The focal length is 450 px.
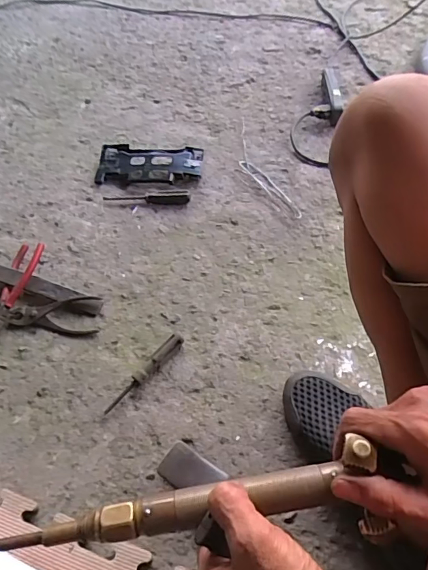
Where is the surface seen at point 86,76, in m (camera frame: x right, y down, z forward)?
(-0.310, -0.509, 1.100)

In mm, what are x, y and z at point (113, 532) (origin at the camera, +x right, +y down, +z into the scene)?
(-70, 172, 314)

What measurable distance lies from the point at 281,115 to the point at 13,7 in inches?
36.49

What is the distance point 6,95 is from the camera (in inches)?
42.50

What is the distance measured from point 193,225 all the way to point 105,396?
1.118ft

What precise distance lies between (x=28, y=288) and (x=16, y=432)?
0.759 ft

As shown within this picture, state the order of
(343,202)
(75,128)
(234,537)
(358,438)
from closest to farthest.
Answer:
(234,537), (358,438), (343,202), (75,128)

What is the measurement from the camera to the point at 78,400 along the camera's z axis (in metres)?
0.652

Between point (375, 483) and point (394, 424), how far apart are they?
0.132ft

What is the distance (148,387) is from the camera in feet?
2.141

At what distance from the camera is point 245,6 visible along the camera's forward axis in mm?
1248

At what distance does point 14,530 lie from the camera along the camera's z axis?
54.2 cm

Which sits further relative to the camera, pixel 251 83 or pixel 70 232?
pixel 251 83

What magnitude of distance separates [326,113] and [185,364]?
2.006ft

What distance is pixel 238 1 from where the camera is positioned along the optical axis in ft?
4.161

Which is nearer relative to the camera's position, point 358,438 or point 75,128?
point 358,438

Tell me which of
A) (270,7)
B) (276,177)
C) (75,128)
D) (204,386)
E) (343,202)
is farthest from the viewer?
(270,7)

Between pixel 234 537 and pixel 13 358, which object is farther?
pixel 13 358

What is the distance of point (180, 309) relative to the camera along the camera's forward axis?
72.5 cm

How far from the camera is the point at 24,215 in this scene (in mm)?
857

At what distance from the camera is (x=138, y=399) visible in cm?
64.5

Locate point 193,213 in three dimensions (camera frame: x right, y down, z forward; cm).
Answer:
(-3.7, -13.2, 84.0)

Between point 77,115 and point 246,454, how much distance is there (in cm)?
81.6
